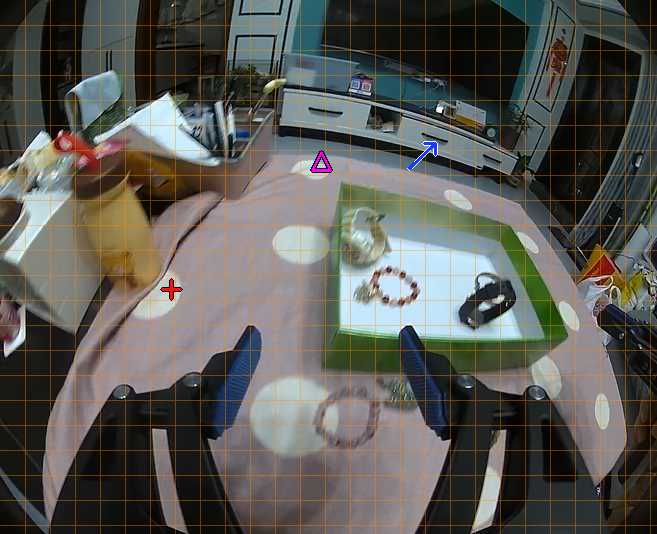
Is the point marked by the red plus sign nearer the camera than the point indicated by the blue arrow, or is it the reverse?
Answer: The point marked by the red plus sign
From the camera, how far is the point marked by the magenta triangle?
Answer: About 486 mm
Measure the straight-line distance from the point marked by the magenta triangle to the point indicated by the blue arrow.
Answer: About 1630 mm
